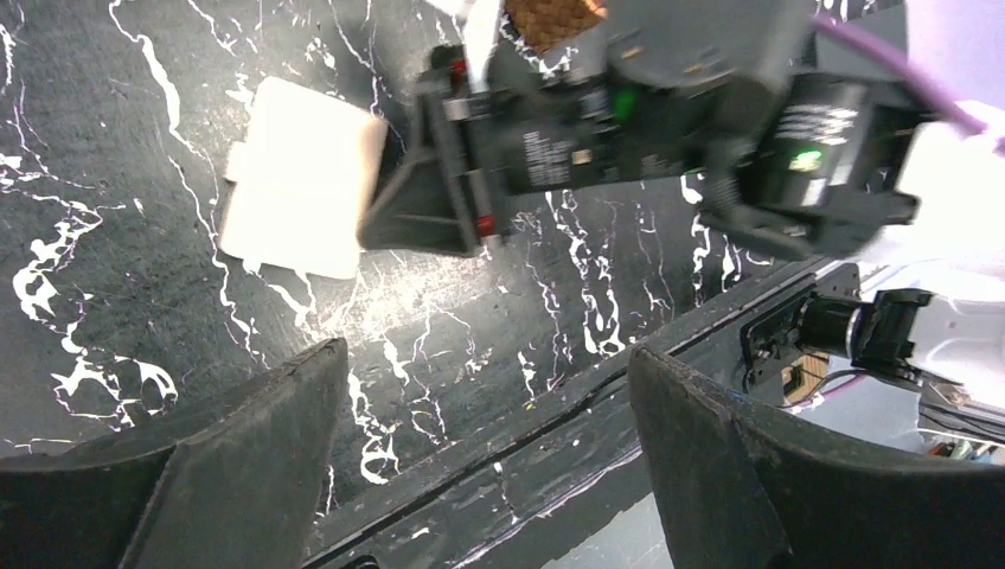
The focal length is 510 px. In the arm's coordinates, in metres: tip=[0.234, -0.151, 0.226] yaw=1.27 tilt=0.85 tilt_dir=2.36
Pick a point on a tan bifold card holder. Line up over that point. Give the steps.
Tan bifold card holder: pixel (305, 160)
Spot straight below the gripper: (338, 275)
Error right in the picture: about -0.018 m
Error up in the picture: about 0.071 m
Picture right, in the arm's axes = (cos(yaw), sin(yaw)) = (cos(1.27), sin(1.27)) = (0.296, 0.955)
Picture up, in the arm's axes = (-sin(yaw), cos(yaw)) = (-0.955, 0.296)
Move = error right * picture right + error up * picture up = -0.018 * (0.296, 0.955) + 0.071 * (-0.955, 0.296) = (-0.073, 0.004) m
New position = tip + move = (0.234, -0.151) + (-0.073, 0.004) = (0.161, -0.147) m
Distance to move = sqrt((-0.073)^2 + 0.004^2) = 0.073 m
Lined up to begin with (within 0.02 m)? 0.073 >= 0.02, so no
